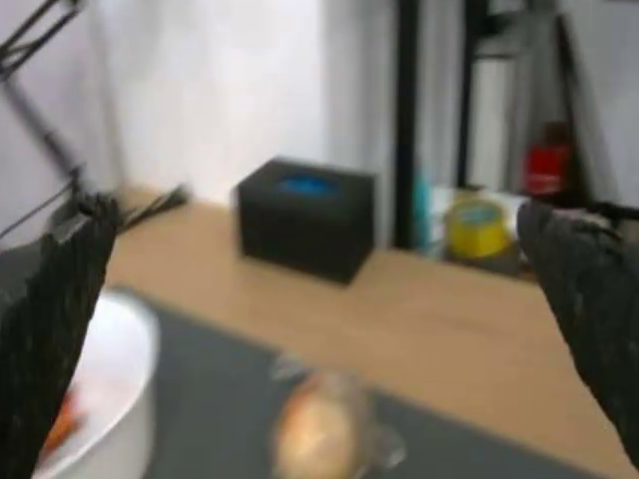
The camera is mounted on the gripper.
Report the depth value at the spot at (589, 427). Say it as you would aloud. fifty-two centimetres
Estimate the camera's range to the spot at (583, 94). Say it as you would aloud. two hundred fifty-two centimetres
Work out how far the spot at (535, 11) is from the camera's viewpoint. Say it as you would aloud. two hundred twenty-one centimetres
How much deeper does the spot at (107, 89) sit in the image than the spot at (247, 27)? Say it as you would aloud. nineteen centimetres
